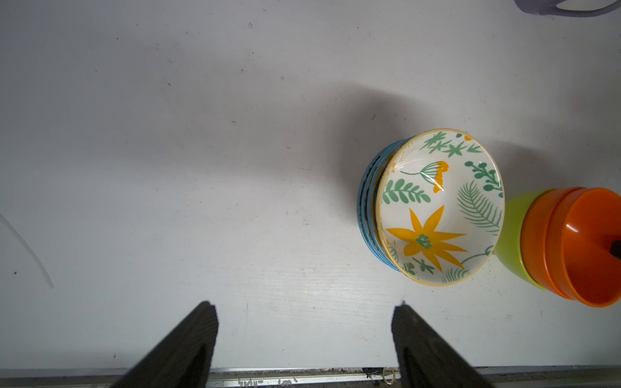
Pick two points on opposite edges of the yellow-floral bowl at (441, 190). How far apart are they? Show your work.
Actual size ≈ 12.1 cm
Opposite edges: (434, 285), (445, 129)
Apparent size = sqrt((445 - 434)^2 + (285 - 129)^2) = 156 px
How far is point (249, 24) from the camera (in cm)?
23.5
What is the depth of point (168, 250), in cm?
21.9
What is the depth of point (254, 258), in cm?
23.6
